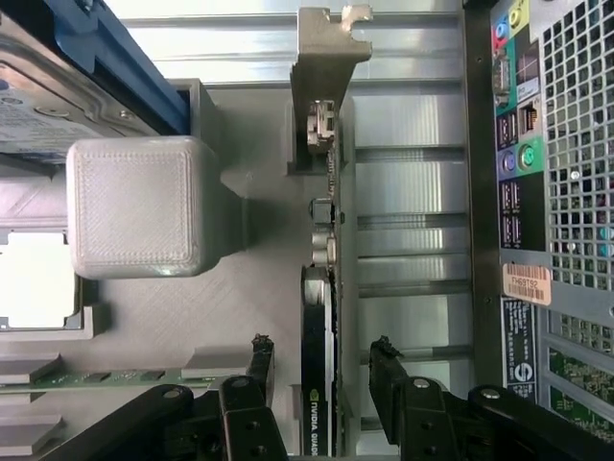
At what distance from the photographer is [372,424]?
224 mm

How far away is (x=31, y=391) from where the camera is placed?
0.607 feet

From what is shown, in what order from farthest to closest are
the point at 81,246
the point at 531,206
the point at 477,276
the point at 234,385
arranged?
1. the point at 477,276
2. the point at 531,206
3. the point at 234,385
4. the point at 81,246

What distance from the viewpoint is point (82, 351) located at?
8.34 inches

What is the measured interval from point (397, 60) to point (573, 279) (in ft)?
0.496

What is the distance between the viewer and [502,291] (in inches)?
8.15

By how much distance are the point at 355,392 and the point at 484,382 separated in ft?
0.239

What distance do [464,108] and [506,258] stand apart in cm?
8.7

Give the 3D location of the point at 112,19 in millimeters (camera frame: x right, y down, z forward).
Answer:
(-54, -60, 104)

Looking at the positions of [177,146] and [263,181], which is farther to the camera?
[263,181]

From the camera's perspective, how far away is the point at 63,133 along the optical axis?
0.486ft

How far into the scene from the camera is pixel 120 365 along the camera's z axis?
0.703 feet

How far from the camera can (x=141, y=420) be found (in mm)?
82

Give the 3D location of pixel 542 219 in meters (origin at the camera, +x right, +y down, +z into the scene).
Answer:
(0.109, -0.007, 0.173)

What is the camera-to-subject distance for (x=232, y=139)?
216mm

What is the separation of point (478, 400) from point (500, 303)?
13.4 centimetres

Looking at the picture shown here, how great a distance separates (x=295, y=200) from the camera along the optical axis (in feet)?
0.712

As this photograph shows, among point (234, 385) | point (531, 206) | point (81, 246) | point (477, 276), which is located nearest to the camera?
point (81, 246)

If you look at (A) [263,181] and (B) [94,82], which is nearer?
(B) [94,82]

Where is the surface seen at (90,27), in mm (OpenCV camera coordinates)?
(-54, -52, 93)

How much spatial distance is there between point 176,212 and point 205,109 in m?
0.128

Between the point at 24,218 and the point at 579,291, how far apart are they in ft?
0.904

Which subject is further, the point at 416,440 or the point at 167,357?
the point at 167,357
